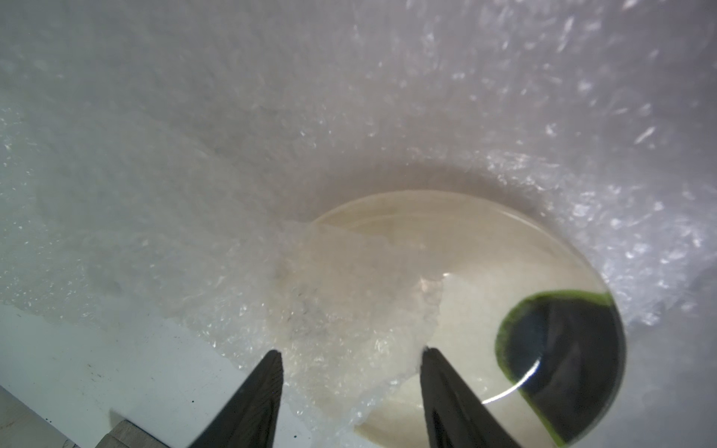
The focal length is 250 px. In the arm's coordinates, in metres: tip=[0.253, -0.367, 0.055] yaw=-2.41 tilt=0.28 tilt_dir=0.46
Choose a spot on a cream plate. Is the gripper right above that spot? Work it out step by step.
Cream plate: at (485, 252)
Spot straight below the gripper: (376, 292)
Gap right in the image ≈ 0.047 m
Gap up in the image ≈ 0.030 m
Image right, in the arm's axes = (cos(yaw), sin(yaw)) = (cos(-2.41), sin(-2.41)) = (-0.744, -0.668)
Image up, in the arm's axes = (-sin(yaw), cos(yaw)) = (0.668, -0.744)
Move = gap right × image right + gap up × image up = 0.047 × (-0.744, -0.668) + 0.030 × (0.668, -0.744) = (-0.015, -0.054) m
New position = tip + move = (0.253, -0.367) + (-0.015, -0.054) = (0.238, -0.421) m
Distance to move = √((-0.015)² + (-0.054)²) = 0.056 m
Lined up (within 0.02 m)? 0.056 ≥ 0.02, so no
